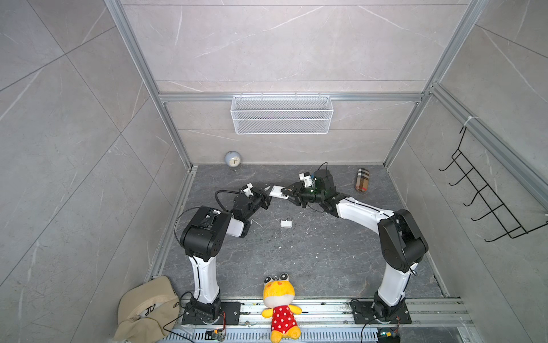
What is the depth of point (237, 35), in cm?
76.0
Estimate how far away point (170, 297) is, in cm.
76.2
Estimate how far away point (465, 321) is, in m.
0.743
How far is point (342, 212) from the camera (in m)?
0.671
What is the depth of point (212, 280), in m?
0.624
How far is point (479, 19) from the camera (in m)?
0.709
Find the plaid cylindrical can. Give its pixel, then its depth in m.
(362, 181), 1.114 m
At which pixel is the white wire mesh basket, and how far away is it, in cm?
(251, 117), 90.0 cm
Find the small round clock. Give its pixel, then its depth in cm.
(232, 159), 115.7 cm
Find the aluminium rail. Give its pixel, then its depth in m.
(327, 313), 0.763 m
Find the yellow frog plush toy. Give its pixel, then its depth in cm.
(278, 291), 72.7 cm
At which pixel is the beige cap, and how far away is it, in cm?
(149, 311), 75.2 cm
